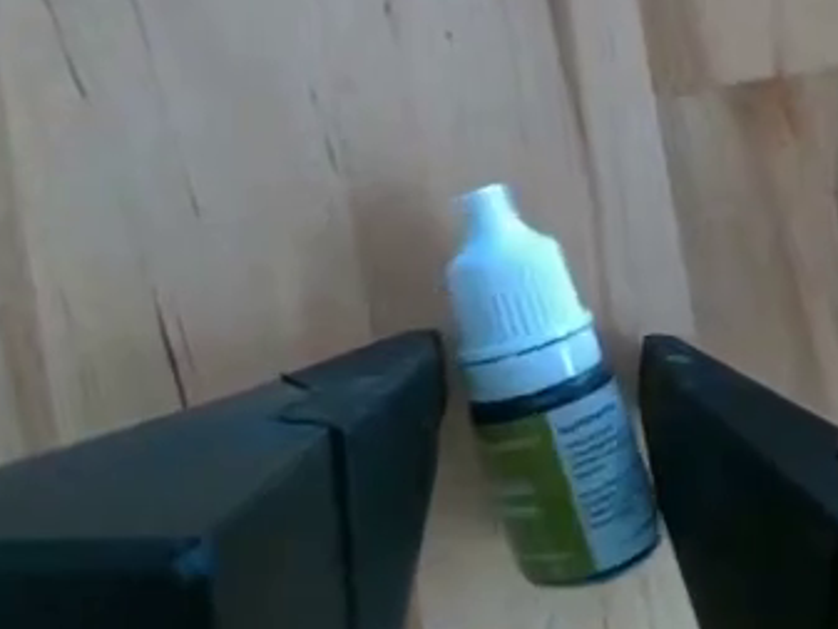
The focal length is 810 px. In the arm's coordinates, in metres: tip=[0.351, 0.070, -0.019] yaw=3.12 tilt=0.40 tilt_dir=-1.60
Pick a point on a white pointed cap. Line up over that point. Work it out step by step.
White pointed cap: pixel (515, 289)
Where the gripper would land: (551, 364)
Error right in the picture: about -0.006 m
Error up in the picture: about 0.011 m
Picture right, in the arm's axes = (cos(yaw), sin(yaw)) = (cos(3.12), sin(3.12)) = (-1.000, 0.022)
Picture up, in the arm's axes = (-sin(yaw), cos(yaw)) = (-0.022, -1.000)
Move = error right * picture right + error up * picture up = -0.006 * (-1.000, 0.022) + 0.011 * (-0.022, -1.000) = (0.006, -0.011) m
Target = tip + move = (0.351, 0.070) + (0.006, -0.011) = (0.357, 0.059) m
Distance to move = sqrt(0.006^2 + (-0.011)^2) = 0.013 m
Already lined up (within 0.02 m)? 0.013 < 0.02, so yes
